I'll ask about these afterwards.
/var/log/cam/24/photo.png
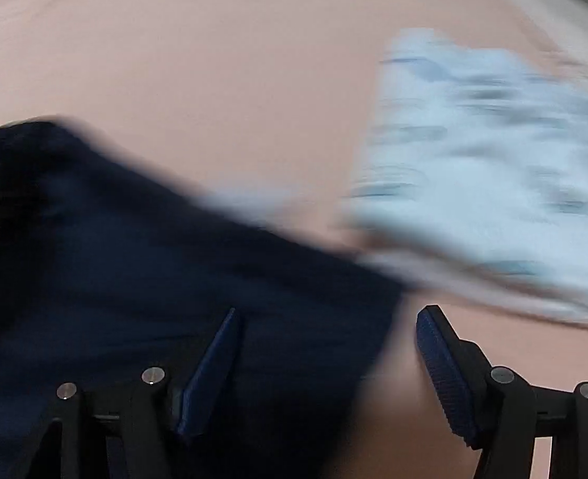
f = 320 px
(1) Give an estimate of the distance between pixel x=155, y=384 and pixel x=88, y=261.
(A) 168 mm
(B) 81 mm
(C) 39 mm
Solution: (B) 81 mm
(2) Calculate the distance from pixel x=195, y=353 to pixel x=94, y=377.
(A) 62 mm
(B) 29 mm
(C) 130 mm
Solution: (A) 62 mm
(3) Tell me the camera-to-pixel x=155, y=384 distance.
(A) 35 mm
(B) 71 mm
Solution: (B) 71 mm
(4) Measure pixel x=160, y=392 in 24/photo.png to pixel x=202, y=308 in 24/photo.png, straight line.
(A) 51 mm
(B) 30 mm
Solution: (A) 51 mm
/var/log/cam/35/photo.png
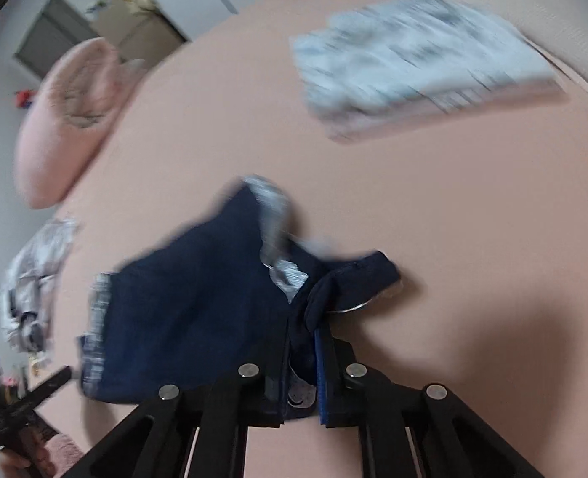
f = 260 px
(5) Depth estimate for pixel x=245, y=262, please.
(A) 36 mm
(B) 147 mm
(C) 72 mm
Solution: (B) 147 mm
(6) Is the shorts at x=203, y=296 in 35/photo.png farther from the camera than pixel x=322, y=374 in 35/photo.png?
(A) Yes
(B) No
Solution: (A) Yes
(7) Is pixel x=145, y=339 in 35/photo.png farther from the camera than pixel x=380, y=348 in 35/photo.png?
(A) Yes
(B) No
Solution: (A) Yes
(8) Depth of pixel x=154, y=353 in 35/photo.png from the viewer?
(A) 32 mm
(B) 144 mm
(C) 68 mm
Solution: (B) 144 mm
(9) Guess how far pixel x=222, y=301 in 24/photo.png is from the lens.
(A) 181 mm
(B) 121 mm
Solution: (B) 121 mm
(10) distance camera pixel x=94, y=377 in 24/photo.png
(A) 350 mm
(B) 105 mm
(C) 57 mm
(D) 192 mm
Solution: (B) 105 mm
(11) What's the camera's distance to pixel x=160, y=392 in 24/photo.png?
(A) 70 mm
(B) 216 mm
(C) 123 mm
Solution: (A) 70 mm
